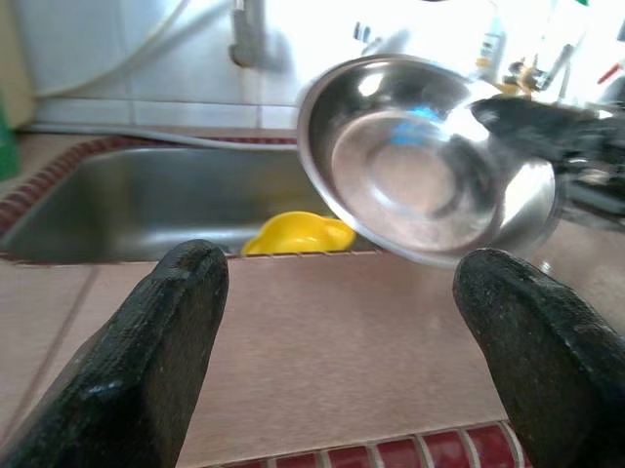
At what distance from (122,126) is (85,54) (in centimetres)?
10.4

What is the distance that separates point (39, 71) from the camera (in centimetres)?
54.1

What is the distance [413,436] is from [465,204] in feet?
0.45

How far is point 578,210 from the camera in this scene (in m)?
0.22

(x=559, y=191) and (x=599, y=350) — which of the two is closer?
(x=599, y=350)

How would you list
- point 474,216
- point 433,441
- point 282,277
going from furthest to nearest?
point 282,277
point 474,216
point 433,441

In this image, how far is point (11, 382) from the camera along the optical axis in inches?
6.61

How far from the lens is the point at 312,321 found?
0.715 ft

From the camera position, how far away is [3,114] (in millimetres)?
364

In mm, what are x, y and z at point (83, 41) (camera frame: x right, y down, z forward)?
(-318, -262, 537)

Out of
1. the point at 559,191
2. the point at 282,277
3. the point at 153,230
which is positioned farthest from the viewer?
the point at 153,230

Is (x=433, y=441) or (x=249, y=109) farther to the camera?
(x=249, y=109)

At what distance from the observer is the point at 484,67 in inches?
23.28

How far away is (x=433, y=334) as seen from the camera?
215 mm

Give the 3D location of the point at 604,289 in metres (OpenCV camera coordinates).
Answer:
(0.206, 0.041, 0.276)

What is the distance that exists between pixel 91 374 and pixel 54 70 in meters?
0.64

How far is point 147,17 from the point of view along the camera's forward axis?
54.0 centimetres

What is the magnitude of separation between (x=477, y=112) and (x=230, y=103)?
468 mm

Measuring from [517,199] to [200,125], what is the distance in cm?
52.0

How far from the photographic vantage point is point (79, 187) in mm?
456

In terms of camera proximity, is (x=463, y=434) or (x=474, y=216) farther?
(x=474, y=216)

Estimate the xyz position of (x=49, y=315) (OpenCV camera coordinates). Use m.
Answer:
(-0.141, 0.045, 0.207)

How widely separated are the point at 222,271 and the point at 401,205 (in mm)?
159
